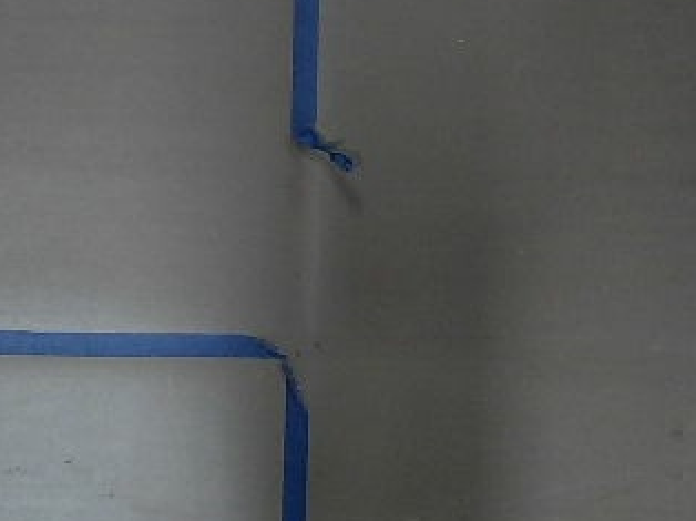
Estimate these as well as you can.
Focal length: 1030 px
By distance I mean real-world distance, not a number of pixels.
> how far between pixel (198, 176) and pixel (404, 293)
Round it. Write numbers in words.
ten centimetres
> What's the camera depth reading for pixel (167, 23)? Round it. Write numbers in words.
forty-one centimetres
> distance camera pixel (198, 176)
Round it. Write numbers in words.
forty-two centimetres
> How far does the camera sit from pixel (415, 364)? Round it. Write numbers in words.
forty-three centimetres
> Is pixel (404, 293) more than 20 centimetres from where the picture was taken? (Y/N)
Y
